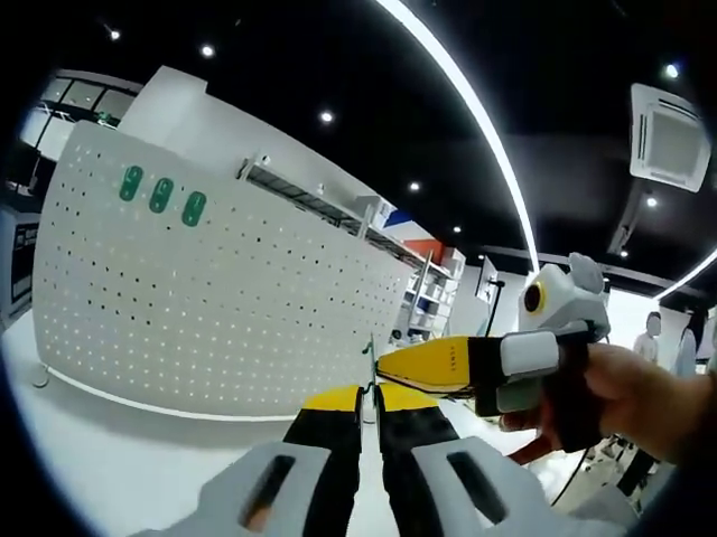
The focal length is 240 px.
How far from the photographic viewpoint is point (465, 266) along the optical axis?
17.944 feet

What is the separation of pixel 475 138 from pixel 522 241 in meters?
2.88

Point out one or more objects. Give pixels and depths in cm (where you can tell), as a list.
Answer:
- white perforated mounting plate [213,301]: 27.3 cm
- white table [101,459]

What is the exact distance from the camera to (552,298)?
131 mm

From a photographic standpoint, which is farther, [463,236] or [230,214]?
[463,236]

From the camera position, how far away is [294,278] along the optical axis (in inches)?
13.84

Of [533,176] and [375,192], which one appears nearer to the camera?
[533,176]

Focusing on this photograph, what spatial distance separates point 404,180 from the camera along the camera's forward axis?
353.9 cm

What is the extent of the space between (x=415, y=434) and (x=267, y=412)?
0.40m

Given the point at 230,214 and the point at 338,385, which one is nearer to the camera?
the point at 230,214

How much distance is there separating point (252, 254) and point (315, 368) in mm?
236

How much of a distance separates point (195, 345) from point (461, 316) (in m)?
5.42

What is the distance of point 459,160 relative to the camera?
2657 millimetres

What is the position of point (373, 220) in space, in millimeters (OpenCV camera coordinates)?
(116, -693, 3031)

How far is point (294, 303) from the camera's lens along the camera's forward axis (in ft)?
1.18

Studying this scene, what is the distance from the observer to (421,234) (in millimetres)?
4639

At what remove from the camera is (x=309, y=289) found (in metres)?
0.37

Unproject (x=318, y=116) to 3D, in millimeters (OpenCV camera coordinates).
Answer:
(-579, -1982, 2469)
